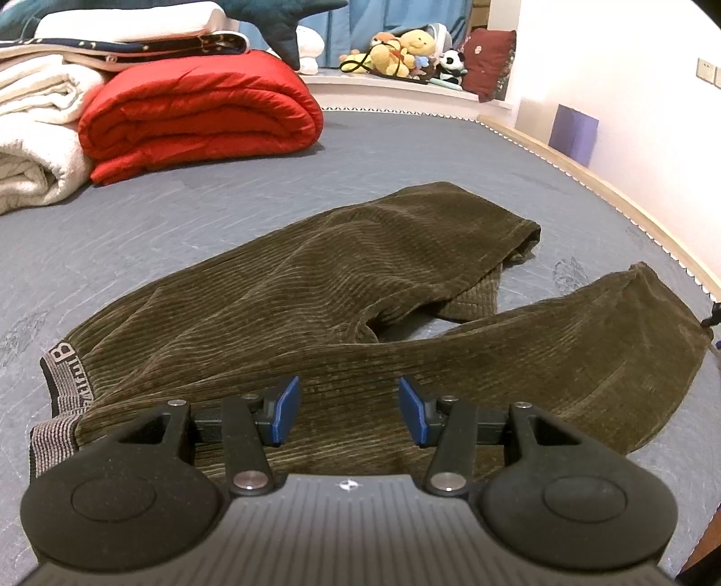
Could you work out the distance between the purple block at (575, 133) and the grey quilted mattress at (225, 225)? Round it. Reply in plain English.
Answer: The real-world distance between the purple block at (575, 133) and the grey quilted mattress at (225, 225) is approximately 131 cm.
what depth is the bed at (180, 235) at
Round it. Reply in plain English.
Answer: The bed at (180, 235) appears at a camera distance of 44 cm.
Work out how far the pants at (315, 315) is from the camera's viewpoint. Round it. Reply in plain English.
Answer: The range from the camera to the pants at (315, 315) is 30 cm.
Which one is deeper in the image, the point at (72, 273) or the point at (522, 376)? Reply in plain English.
Answer: Given the point at (522, 376) and the point at (72, 273), the farther one from the lens is the point at (72, 273).
